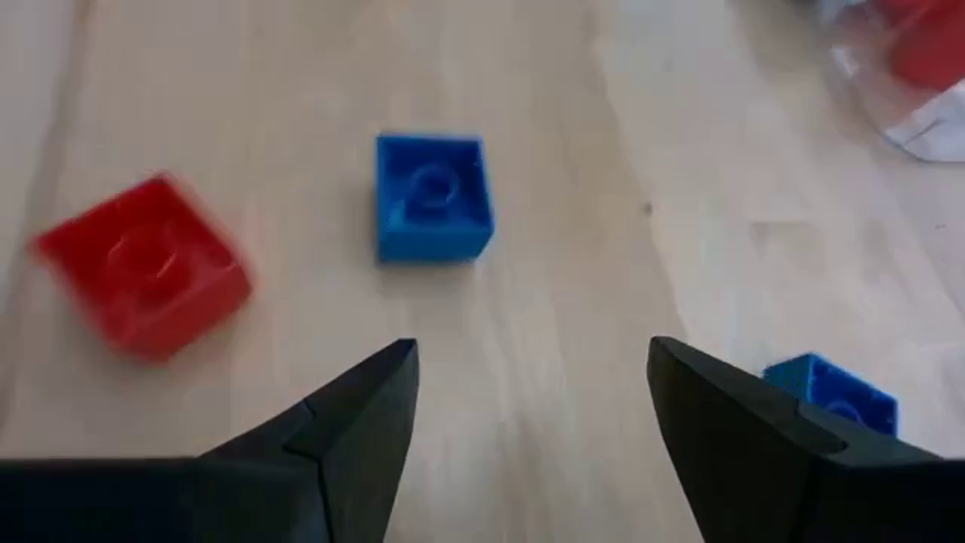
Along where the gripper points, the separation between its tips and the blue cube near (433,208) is 4cm.
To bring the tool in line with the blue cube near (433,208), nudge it left.
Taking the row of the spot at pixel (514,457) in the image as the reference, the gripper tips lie above it.
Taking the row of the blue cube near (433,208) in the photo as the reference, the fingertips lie below it.
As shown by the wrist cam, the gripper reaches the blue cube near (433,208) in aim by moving up.
